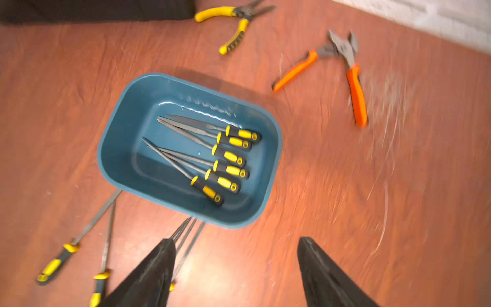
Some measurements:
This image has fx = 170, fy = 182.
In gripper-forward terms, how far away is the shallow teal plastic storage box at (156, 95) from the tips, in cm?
Approximately 23.8 cm.
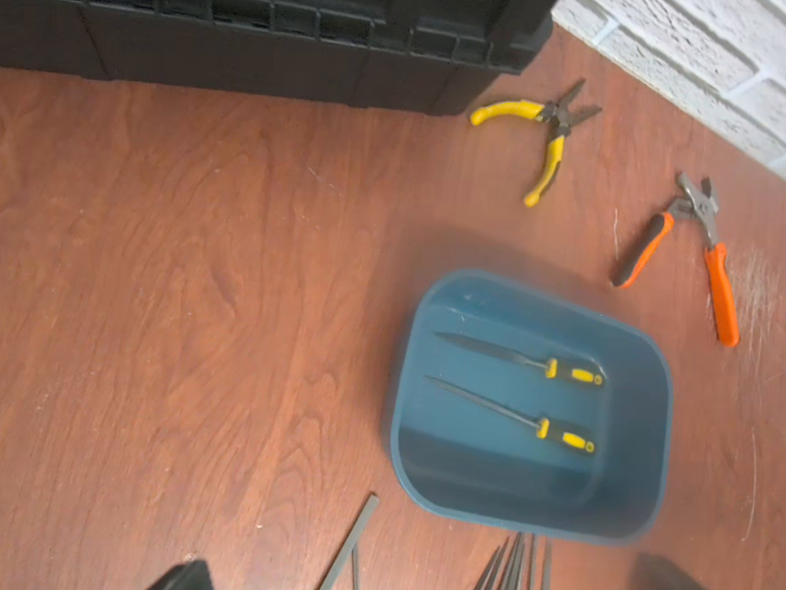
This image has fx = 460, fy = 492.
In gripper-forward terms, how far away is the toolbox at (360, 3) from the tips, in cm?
Approximately 26.2 cm.
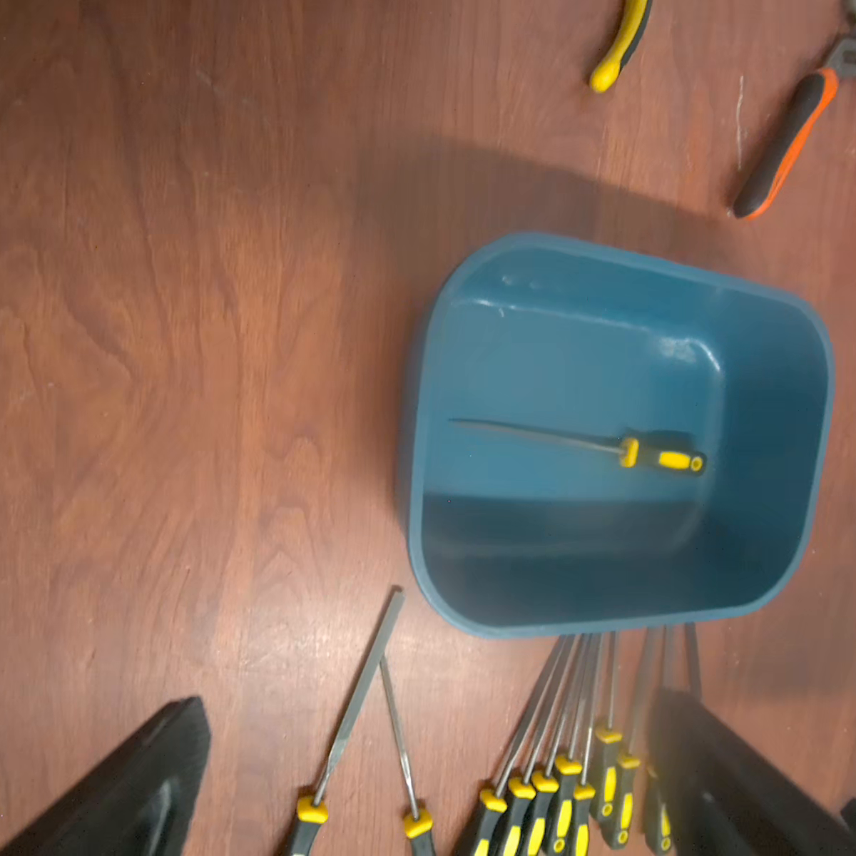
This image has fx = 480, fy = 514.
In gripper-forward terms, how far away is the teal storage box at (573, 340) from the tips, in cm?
Approximately 21.3 cm.
